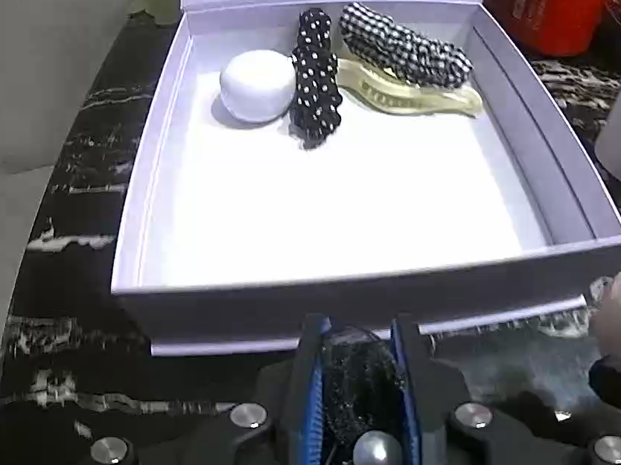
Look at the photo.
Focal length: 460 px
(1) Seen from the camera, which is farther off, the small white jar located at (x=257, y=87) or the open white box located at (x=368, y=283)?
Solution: small white jar
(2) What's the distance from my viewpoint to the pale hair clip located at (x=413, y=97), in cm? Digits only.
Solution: 29.4
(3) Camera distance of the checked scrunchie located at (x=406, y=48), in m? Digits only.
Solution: 0.276
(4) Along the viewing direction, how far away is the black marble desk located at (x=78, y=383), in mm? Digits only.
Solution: 180
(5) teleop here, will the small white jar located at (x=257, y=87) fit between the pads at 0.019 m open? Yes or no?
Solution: No.
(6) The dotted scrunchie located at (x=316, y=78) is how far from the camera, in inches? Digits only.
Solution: 11.2
